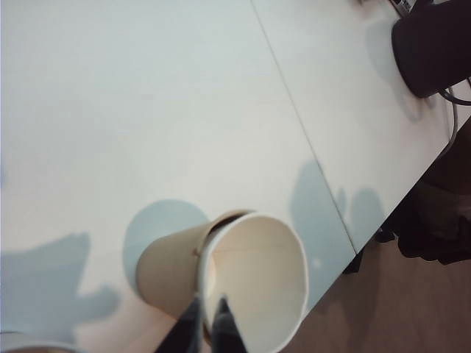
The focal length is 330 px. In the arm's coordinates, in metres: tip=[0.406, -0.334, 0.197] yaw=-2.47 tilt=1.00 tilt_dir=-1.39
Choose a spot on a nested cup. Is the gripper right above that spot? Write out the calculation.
Nested cup: pixel (254, 287)
Going straight down, the gripper lands at: (80, 297)
Error right in the image ≈ 0.088 m
Error up in the image ≈ 0.008 m
Image right, in the arm's axes = (cos(yaw), sin(yaw)) = (cos(-2.47), sin(-2.47)) = (-0.783, -0.622)
Image up, in the arm's axes = (-sin(yaw), cos(yaw)) = (0.622, -0.783)
Move = error right × image right + error up × image up = 0.088 × (-0.783, -0.622) + 0.008 × (0.622, -0.783) = (-0.064, -0.061) m
Goal = tip + move = (0.406, -0.334) + (-0.064, -0.061) = (0.342, -0.395) m
Distance to move = √((-0.064)² + (-0.061)²) = 0.088 m
Lined up (within 0.02 m)? 0.088 ≥ 0.02, so no
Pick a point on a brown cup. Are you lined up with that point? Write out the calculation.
Brown cup: pixel (166, 268)
Going straight down, the gripper lands at: (80, 297)
Error right in the image ≈ 0.033 m
Error up in the image ≈ 0.017 m
Image right, in the arm's axes = (cos(yaw), sin(yaw)) = (cos(-2.47), sin(-2.47)) = (-0.783, -0.622)
Image up, in the arm's axes = (-sin(yaw), cos(yaw)) = (0.622, -0.783)
Move = error right × image right + error up × image up = 0.033 × (-0.783, -0.622) + 0.017 × (0.622, -0.783) = (-0.015, -0.034) m
Goal = tip + move = (0.406, -0.334) + (-0.015, -0.034) = (0.391, -0.368) m
Distance to move = √((-0.015)² + (-0.034)²) = 0.037 m
Lined up (within 0.02 m)? 0.037 ≥ 0.02, so no
